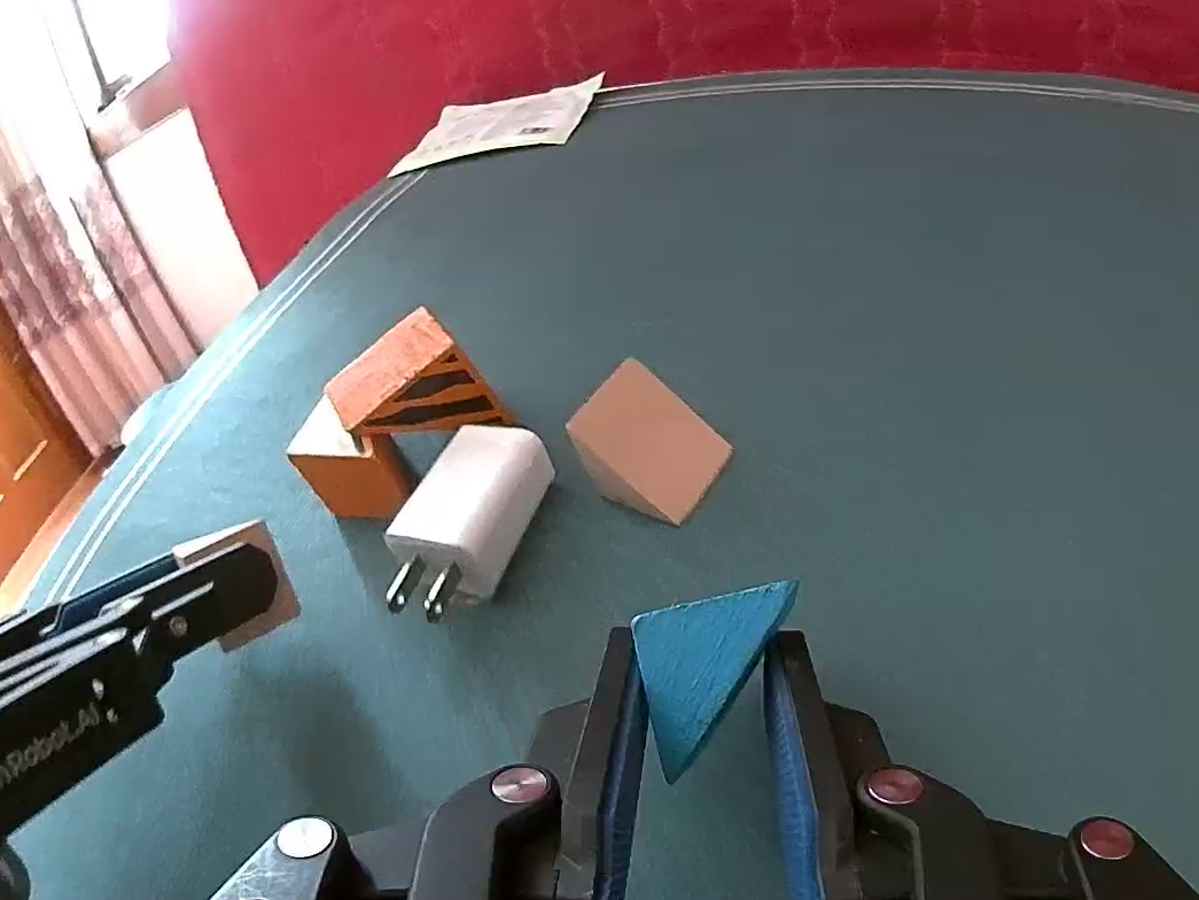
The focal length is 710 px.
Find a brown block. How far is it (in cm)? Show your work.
Pixel: (651, 456)
Edge pixels: (588, 398), (700, 499)
Apparent span = sqrt((700 - 588)^2 + (499 - 398)^2) = 151 px
Real span ≈ 4.0 cm
Distance from the camera = focal length * real span / apparent span = 710 * 4.0 / 151 = 18.8 cm
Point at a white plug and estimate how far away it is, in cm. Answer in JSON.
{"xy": [466, 518], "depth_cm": 16.9}
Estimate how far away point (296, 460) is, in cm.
19.5
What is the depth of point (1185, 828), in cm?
10.4
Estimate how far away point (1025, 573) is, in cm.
15.5
